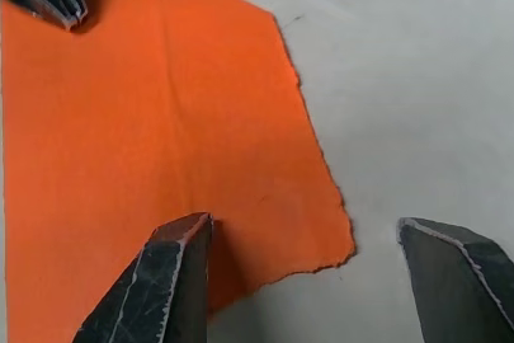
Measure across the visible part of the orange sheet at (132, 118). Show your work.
Physical span ≈ 7.2 cm
Opposite edges: (4, 155), (295, 73)
Span in pixels = √((295 − 4)² + (155 − 73)²) = 302 px
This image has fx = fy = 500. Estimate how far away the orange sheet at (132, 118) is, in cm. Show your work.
Distance from the camera = focal length × physical span ÷ span in pixels = 500 × 7.2 ÷ 302 = 11.9 cm
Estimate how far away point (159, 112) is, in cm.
11.7
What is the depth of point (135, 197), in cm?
10.9
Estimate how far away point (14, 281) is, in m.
0.103
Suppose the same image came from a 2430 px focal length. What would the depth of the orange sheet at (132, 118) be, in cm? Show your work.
Distance from the camera = focal length × physical span ÷ span in pixels = 2430 × 7.2 ÷ 302 = 57.9 cm
